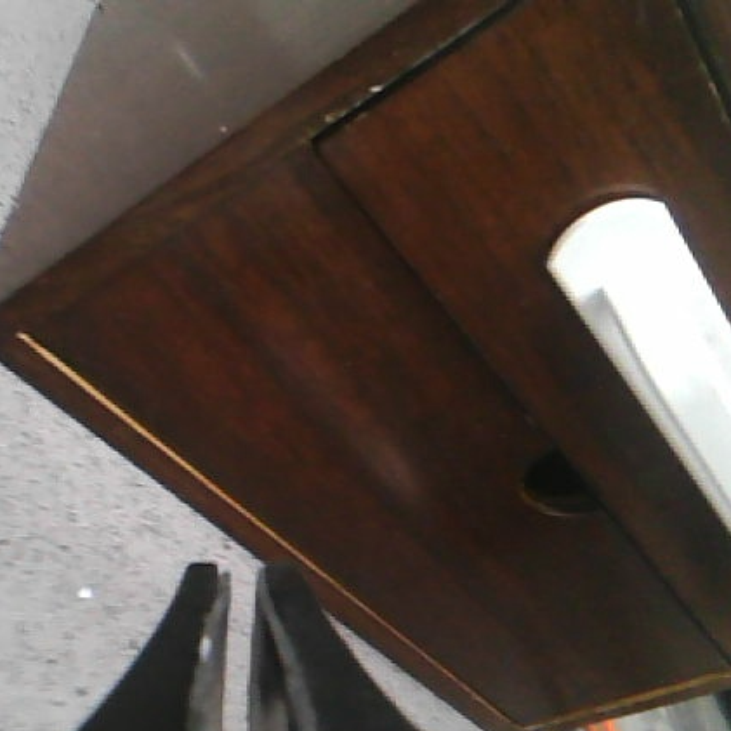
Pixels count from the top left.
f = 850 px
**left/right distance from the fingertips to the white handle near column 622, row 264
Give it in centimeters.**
right 9.5 centimeters

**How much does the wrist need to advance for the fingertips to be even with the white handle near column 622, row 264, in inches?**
4.4 inches

